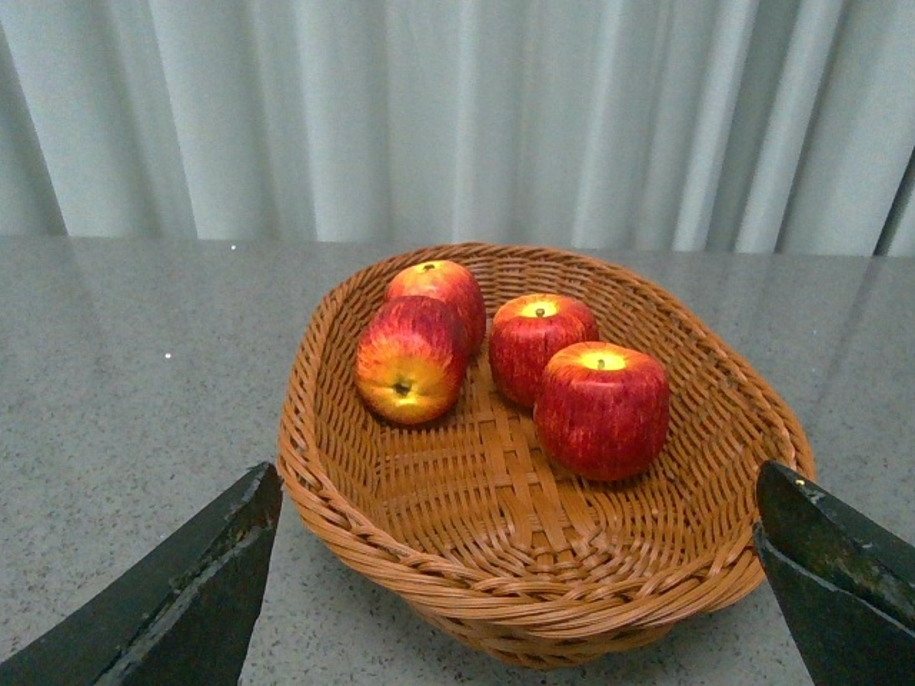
[INFO] required jaw opening for one of the apples: 6.6 cm
